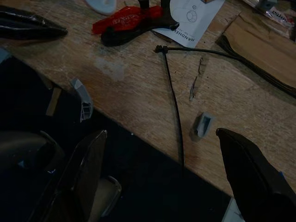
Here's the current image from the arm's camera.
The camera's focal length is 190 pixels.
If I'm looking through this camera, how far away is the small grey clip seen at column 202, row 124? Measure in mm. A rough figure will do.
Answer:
Approx. 148 millimeters.
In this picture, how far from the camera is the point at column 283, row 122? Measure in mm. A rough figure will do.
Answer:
Approx. 154 millimeters.
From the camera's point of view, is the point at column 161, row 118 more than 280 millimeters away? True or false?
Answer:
False.
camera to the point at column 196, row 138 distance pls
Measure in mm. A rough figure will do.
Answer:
Approx. 149 millimeters.
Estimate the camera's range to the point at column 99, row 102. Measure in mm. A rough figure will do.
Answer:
Approx. 157 millimeters.
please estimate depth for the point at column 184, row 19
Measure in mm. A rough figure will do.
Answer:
Approx. 180 millimeters.
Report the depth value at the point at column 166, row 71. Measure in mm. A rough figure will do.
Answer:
Approx. 167 millimeters.
